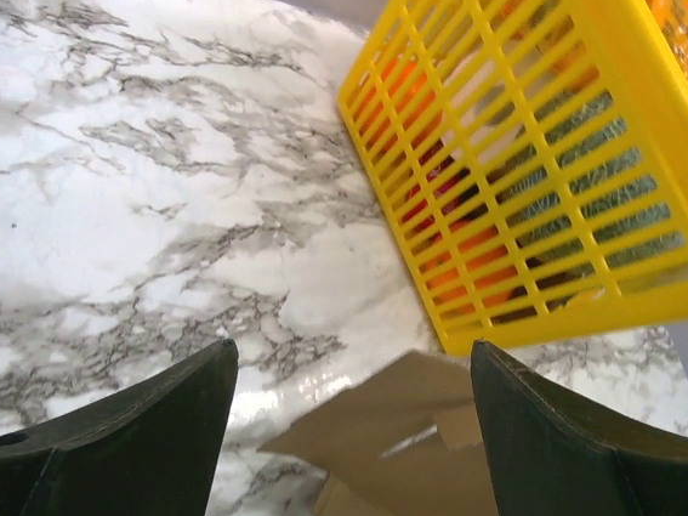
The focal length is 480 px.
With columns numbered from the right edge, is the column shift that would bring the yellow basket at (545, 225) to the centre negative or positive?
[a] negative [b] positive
b
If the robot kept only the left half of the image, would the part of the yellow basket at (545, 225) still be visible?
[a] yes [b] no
b
